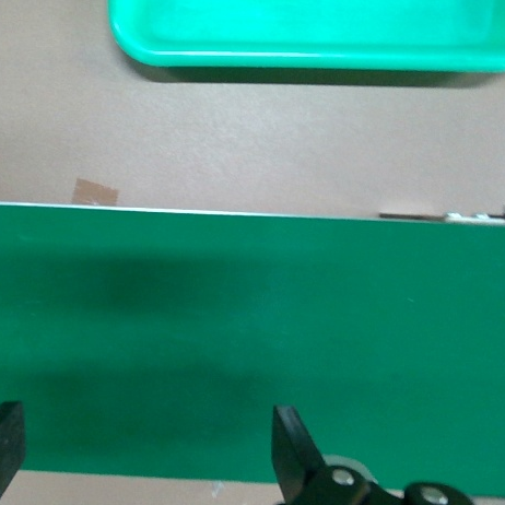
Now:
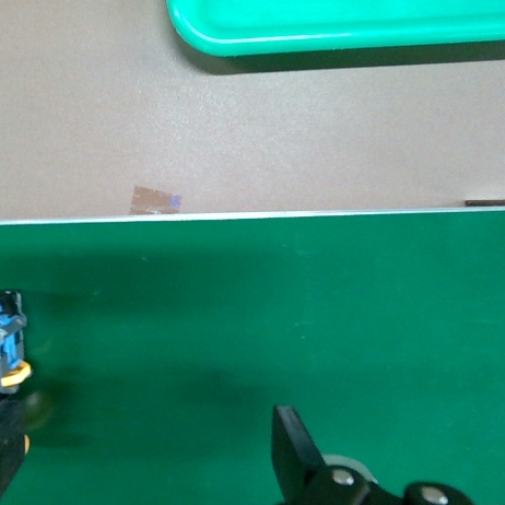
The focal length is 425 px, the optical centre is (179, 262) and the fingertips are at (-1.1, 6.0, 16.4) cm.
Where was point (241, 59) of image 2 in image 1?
[177, 70]
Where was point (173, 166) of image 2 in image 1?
[113, 162]
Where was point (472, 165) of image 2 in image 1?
[388, 181]
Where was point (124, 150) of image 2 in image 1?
[69, 144]
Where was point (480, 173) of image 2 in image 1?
[394, 189]
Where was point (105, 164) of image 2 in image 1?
[51, 156]
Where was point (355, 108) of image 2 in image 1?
[282, 121]
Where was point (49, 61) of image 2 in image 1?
[5, 59]
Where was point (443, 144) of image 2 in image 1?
[361, 160]
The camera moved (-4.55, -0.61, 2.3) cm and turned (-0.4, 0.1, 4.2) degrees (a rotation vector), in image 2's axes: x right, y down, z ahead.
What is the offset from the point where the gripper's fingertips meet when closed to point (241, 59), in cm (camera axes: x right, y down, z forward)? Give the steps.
Match in image 1: (177, 70)
Lens distortion: small
Corrected for the turn = (177, 70) rotated by (0.4, -0.1, -4.2) degrees = (162, 67)
Disparity in x = 162 - 241 = -79 px
Pixels from centre = 162 - 179 = -17 px
Depth = (focal length * move right - pixels from centre * move ahead) / disparity = (425 * (-4.55) - (-17) * 2.3) / (-79) = (-1933.75 - (-39.1)) / (-79) = -1894.65 / (-79) = 24.0 cm
Right of the camera = (x - centre x) * depth / focal length = (241 - 179) * 24.0 / 425 = 3.5 cm
Down from the camera = (y - centre y) * depth / focal length = (59 - 262) * 24.0 / 425 = -11.5 cm
Offset = (right, down, depth) - fingertips = (3.5, -11.5, 24.0) - (-1.1, 6.0, 16.4) = (4.6, -17.5, 7.6) cm
Would the fingertips close on that exact spot? no
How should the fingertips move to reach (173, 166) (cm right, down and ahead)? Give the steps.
Match in image 1: (113, 162)
Lens distortion: small
Corrected for the turn = (113, 162) rotated by (0.4, -0.1, -4.2) degrees = (105, 164)
Disparity in x = 105 - 173 = -68 px
Pixels from centre = 105 - 179 = -74 px
Depth = (focal length * move right - pixels from centre * move ahead) / disparity = (425 * (-4.55) - (-74) * 2.3) / (-68) = (-1933.75 - (-170.2)) / (-68) = -1763.55 / (-68) = 25.9 cm
Right of the camera = (x - centre x) * depth / focal length = (173 - 179) * 25.9 / 425 = -0.4 cm
Down from the camera = (y - centre y) * depth / focal length = (166 - 262) * 25.9 / 425 = -5.9 cm
Offset = (right, down, depth) - fingertips = (-0.4, -5.9, 25.9) - (-1.1, 6.0, 16.4) = (0.7, -11.9, 9.5) cm
Would the fingertips close on that exact spot? no
